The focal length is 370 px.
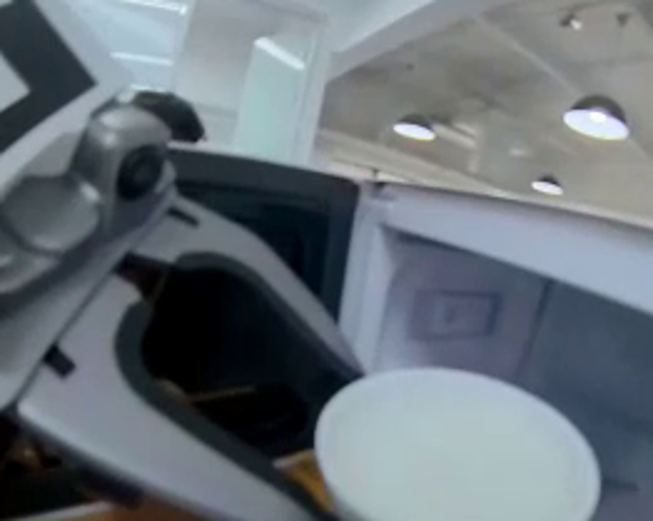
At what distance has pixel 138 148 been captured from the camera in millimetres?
114

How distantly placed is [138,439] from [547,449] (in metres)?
0.120

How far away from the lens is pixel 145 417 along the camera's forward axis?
0.307 feet

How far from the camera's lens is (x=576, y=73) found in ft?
11.695

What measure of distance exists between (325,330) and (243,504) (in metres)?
0.083

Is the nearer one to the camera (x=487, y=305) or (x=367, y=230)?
(x=367, y=230)

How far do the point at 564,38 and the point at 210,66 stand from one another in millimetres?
3195

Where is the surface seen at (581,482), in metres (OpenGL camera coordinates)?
(0.073, -0.064, -0.080)

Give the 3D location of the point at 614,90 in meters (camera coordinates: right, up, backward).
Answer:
(3.031, 2.165, -3.456)

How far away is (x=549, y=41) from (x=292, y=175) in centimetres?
435.7

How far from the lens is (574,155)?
4833 mm

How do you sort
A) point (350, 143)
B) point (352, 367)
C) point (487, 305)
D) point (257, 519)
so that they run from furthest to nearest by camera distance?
point (350, 143) → point (487, 305) → point (352, 367) → point (257, 519)

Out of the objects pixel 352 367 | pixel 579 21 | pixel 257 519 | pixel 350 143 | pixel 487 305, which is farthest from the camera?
pixel 350 143

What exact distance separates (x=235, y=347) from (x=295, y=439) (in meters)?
0.180

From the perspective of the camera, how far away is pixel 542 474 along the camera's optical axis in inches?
3.45

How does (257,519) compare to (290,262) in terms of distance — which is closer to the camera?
(257,519)

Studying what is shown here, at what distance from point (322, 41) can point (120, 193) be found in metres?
3.222

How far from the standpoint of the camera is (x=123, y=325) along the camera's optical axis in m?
0.109

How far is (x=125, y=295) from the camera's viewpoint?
0.381 feet

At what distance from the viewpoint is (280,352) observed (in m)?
0.164

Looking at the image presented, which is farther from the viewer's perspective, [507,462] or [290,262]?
[290,262]

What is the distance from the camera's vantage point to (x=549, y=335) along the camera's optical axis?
0.394m

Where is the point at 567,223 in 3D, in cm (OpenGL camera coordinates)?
(10.1, 2.1, -14.2)
